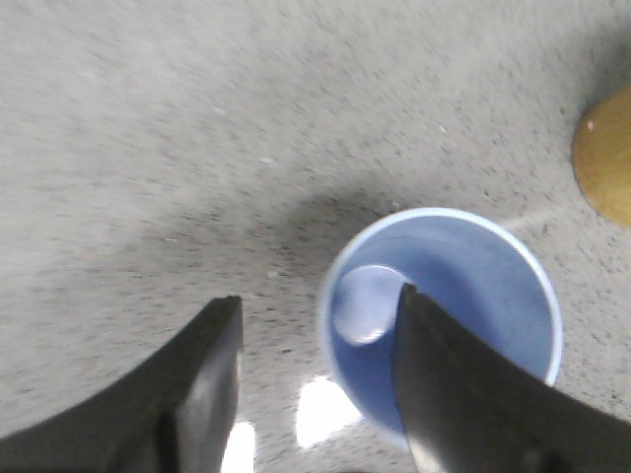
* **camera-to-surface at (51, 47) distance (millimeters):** 258
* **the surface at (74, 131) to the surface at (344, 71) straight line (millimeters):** 147
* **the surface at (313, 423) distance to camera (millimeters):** 245
